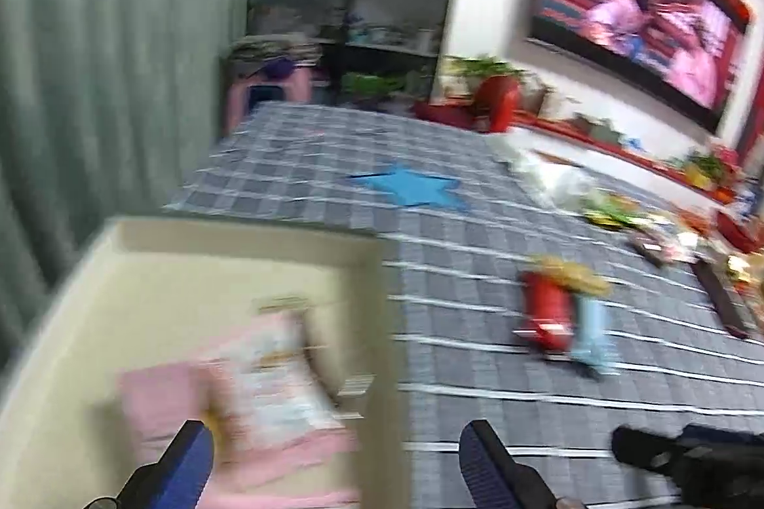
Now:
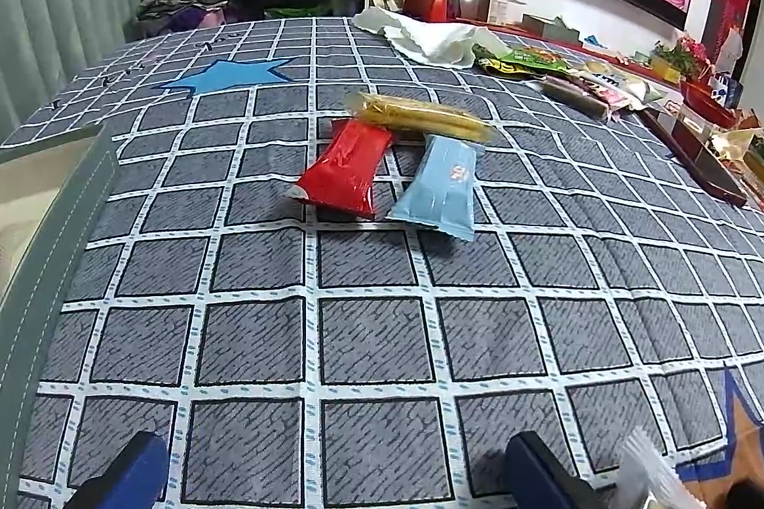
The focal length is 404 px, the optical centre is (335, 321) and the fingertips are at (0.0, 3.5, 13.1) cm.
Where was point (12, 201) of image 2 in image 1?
[265, 261]
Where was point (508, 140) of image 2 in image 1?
[615, 295]
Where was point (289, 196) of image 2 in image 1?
[520, 333]
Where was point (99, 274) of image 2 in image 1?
[412, 364]
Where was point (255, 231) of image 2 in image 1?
[502, 351]
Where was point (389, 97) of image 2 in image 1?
[559, 263]
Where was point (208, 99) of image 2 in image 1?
[414, 215]
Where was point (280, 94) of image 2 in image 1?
[466, 226]
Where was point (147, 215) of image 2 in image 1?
[424, 321]
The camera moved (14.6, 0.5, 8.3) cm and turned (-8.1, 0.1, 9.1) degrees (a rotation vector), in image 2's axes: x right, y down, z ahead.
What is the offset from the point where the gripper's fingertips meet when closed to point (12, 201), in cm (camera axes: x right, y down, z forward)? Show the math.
Same point in image 1: (265, 261)
Lens distortion: too large to triangulate
Depth by eye ≈ 19.1 cm
Right of the camera ≈ -21.0 cm
Down from the camera ≈ -7.8 cm
From the fingertips = (right, down, depth) - fingertips = (-21.0, -7.8, 19.1) - (0.0, 3.5, 13.1) = (-21.0, -11.3, 6.0) cm
Between the fingers? no
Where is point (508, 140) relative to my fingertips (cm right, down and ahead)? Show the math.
Same point in image 1: (615, 295)
Lens distortion: too large to triangulate
Depth by eye ≈ 22.4 cm
Right of the camera ≈ 11.2 cm
Down from the camera ≈ -11.7 cm
From the fingertips = (right, down, depth) - fingertips = (11.2, -11.7, 22.4) - (0.0, 3.5, 13.1) = (11.2, -15.2, 9.3) cm
Between the fingers? no
